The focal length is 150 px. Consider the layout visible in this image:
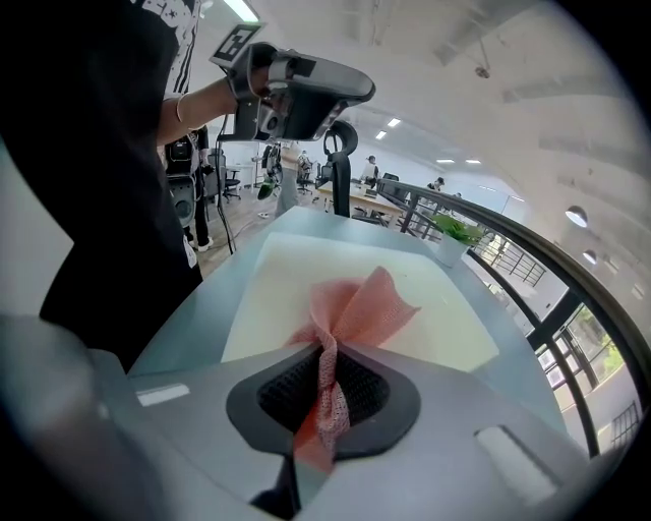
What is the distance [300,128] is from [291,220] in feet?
1.15

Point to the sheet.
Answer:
[407,295]

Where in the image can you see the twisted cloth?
(351, 305)

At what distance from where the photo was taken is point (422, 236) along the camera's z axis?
3047 mm

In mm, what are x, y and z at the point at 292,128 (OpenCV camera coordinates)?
(-42, -176, 158)

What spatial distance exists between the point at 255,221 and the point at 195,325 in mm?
2574

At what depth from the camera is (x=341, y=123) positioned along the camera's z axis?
52.6 cm

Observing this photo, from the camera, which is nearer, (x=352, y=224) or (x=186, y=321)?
(x=186, y=321)

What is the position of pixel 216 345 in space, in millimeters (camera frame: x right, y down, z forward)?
(-121, 90, 139)

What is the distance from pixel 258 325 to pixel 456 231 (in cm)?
58.4

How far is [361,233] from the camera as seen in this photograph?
20.80 inches

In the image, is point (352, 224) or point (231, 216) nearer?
point (352, 224)

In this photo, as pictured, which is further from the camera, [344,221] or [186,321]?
[344,221]

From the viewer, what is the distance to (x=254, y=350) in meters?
0.15

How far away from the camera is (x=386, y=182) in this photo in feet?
7.35

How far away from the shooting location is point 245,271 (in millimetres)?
254

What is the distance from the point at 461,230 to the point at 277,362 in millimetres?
585

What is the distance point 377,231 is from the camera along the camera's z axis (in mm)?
591

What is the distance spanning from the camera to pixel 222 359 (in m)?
0.13
